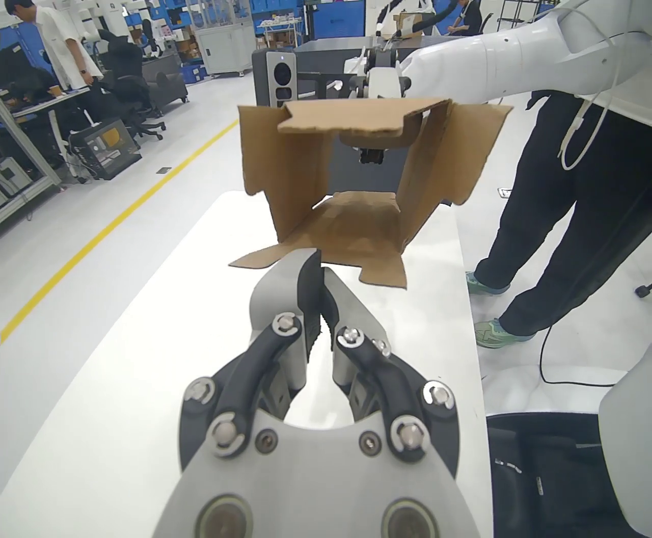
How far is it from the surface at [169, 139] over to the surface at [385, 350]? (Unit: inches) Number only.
142.9
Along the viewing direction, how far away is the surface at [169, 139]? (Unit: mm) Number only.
2807
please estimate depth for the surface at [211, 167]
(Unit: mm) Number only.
2221
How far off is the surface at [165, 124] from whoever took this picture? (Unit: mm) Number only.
3168
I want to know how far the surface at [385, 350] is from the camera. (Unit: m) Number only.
0.083
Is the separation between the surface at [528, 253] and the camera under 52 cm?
no
